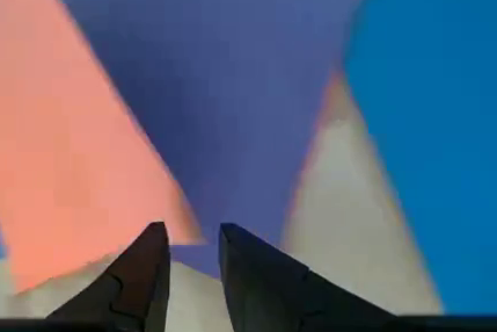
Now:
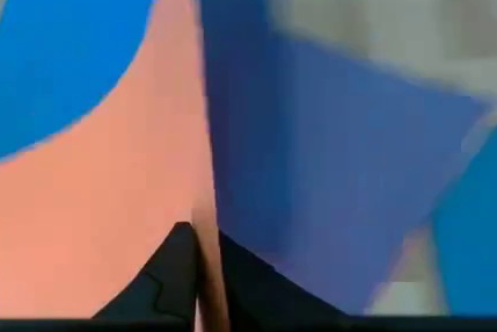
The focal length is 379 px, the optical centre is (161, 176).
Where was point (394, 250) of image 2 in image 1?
[324, 109]
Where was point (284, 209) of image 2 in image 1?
[223, 105]
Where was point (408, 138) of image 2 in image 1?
[315, 4]
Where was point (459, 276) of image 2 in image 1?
[384, 113]
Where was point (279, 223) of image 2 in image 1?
[222, 119]
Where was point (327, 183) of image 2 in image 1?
[254, 70]
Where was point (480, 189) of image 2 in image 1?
[386, 29]
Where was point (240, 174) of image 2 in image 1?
[178, 88]
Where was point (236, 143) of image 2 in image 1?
[168, 61]
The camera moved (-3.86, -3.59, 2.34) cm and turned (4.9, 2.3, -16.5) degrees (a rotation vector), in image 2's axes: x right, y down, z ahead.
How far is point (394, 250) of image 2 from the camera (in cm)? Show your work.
In image 1: (324, 109)
Lens distortion: small
Without the rotation = (324, 109) rotated by (-4.9, -2.3, 16.5) degrees = (313, 188)
Disparity in x = 313 - 394 = -81 px
Pixels from centre = 313 - 161 = 152 px
Depth = (focal length · move right - pixels from centre · move ahead) / disparity = (379 · (-3.86) - 152 · 2.34) / (-81) = (-1462.94 - 355.68) / (-81) = -1818.62 / (-81) = 22.5 cm
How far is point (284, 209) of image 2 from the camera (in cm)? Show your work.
In image 1: (223, 105)
Lens distortion: small
Without the rotation = (223, 105) rotated by (-4.9, -2.3, 16.5) degrees = (220, 156)
Disparity in x = 220 - 284 = -64 px
Pixels from centre = 220 - 161 = 59 px
Depth = (focal length · move right - pixels from centre · move ahead) / disparity = (379 · (-3.86) - 59 · 2.34) / (-64) = (-1462.94 - 138.06) / (-64) = -1601 / (-64) = 25.0 cm
